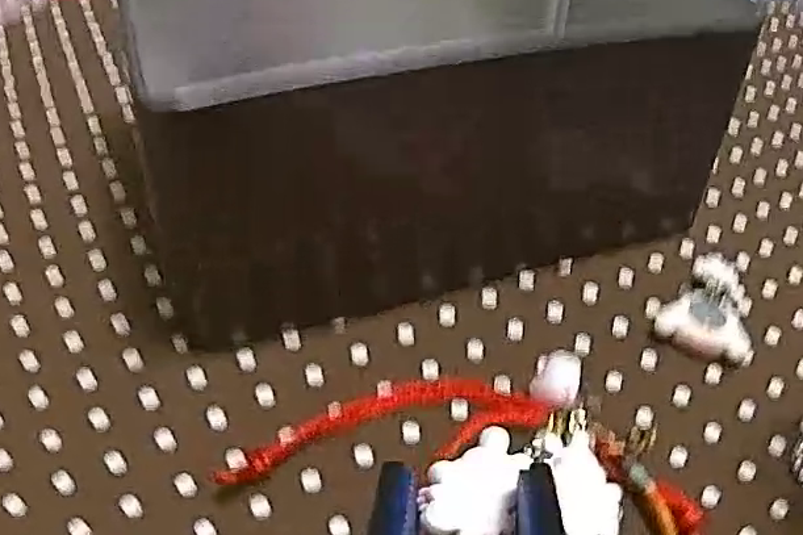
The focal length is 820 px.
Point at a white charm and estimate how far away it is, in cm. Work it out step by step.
Position in the image: (706, 321)
Endpoints: (684, 291), (752, 343)
Size in pixels = √((752 - 684)² + (343 - 291)²) = 86 px
True size ≈ 2.1 cm
Depth = focal length × true size / size in pixels = 820 × 2.1 / 86 = 20.0 cm
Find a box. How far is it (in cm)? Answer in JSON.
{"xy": [384, 101], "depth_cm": 14.8}
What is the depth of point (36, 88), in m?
0.239
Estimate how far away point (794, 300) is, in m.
0.210
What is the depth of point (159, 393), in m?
0.167
